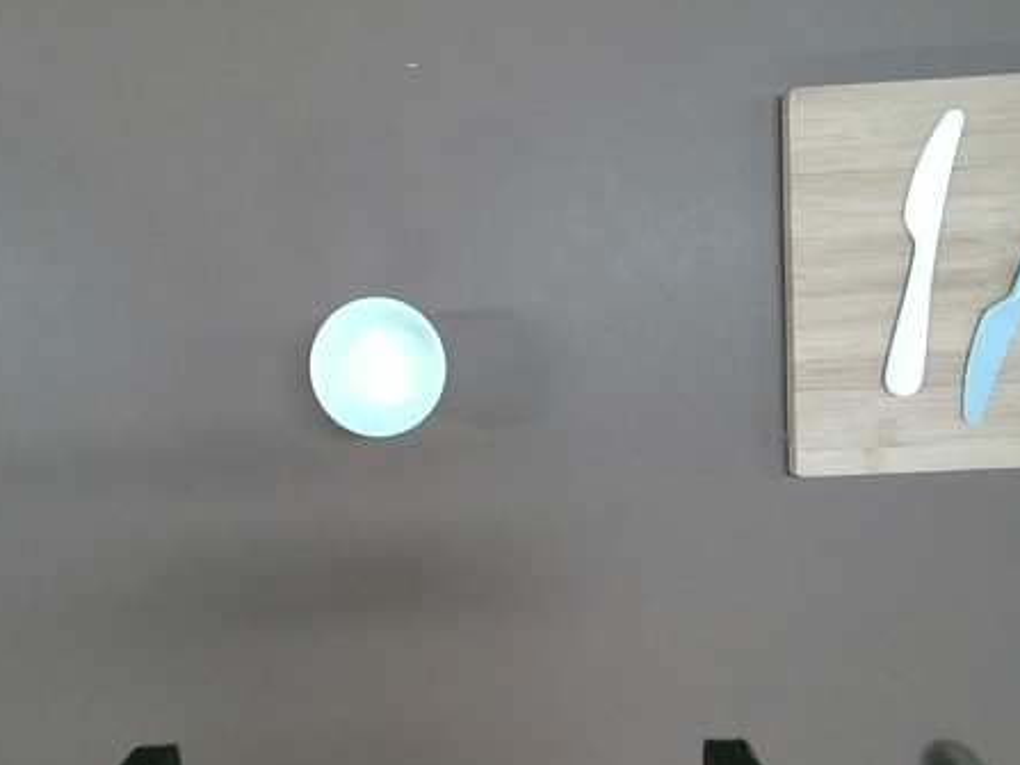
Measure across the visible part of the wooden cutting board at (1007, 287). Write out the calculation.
Real span ≈ 24.0 cm
Edge pixels: (999, 76), (1015, 466)
Span in pixels = √((1015 − 999)² + (466 − 76)²) = 390 px
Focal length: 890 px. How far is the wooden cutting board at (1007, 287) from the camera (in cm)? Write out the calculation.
Distance = focal length × real span ÷ span in pixels = 890 × 24.0 ÷ 390 = 54.8 cm
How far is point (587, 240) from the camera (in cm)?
55.8
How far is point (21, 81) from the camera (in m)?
0.56
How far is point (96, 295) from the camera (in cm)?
57.1
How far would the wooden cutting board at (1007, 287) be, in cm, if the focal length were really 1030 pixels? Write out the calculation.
Distance = focal length × real span ÷ span in pixels = 1030 × 24.0 ÷ 390 = 63.4 cm
